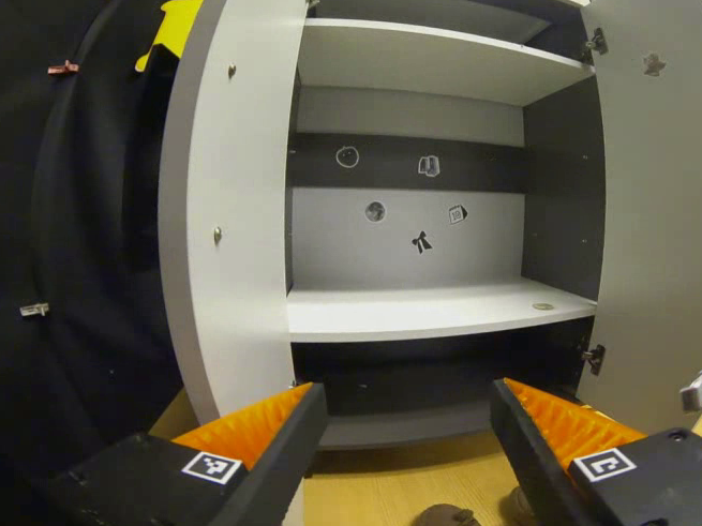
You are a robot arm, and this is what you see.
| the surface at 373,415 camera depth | 51.0cm |
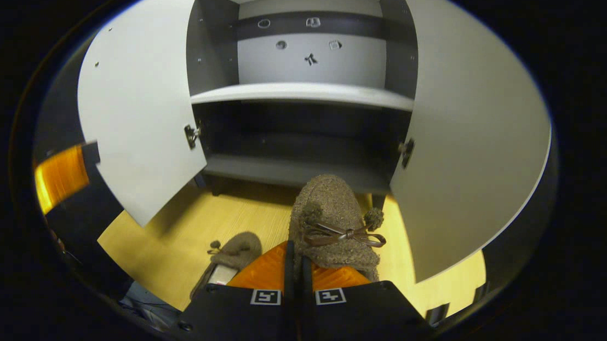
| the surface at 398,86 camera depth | 35.6cm |
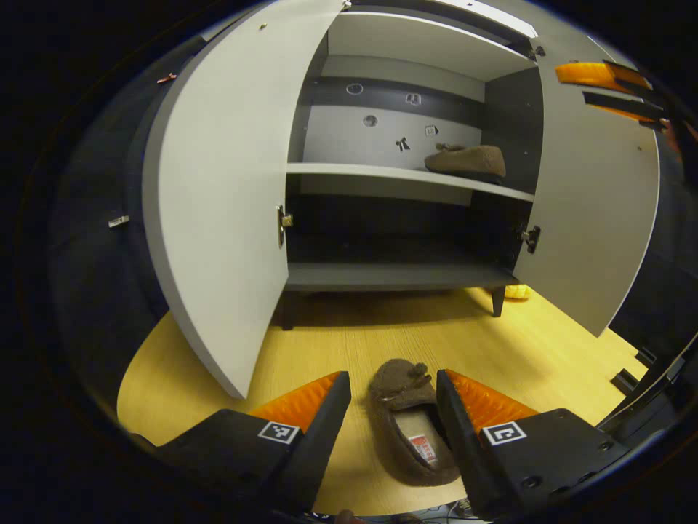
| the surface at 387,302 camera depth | 53.2cm |
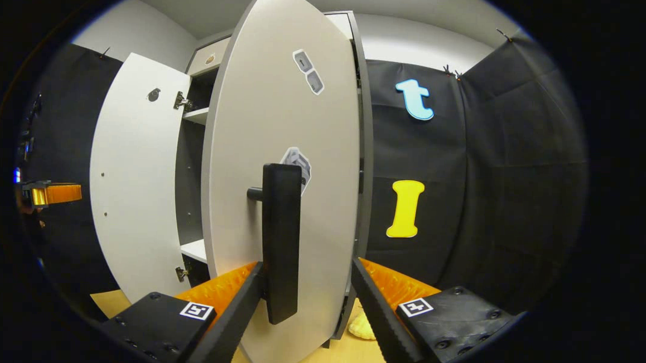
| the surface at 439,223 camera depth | 84.3cm |
